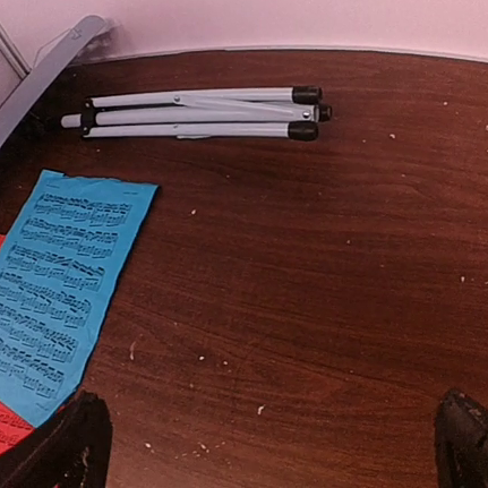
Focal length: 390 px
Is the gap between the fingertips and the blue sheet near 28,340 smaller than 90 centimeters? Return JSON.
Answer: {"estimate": true}
